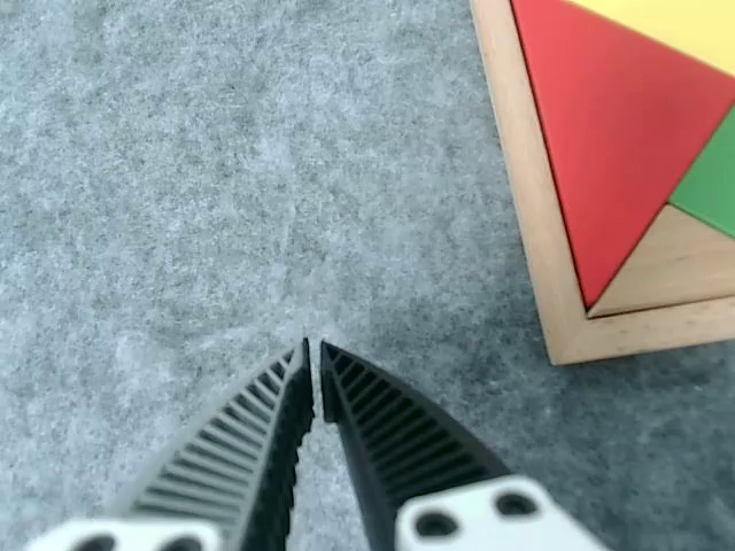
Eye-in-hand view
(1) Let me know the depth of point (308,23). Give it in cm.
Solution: 16.7
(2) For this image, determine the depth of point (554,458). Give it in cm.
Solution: 12.8
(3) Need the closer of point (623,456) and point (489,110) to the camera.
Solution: point (623,456)
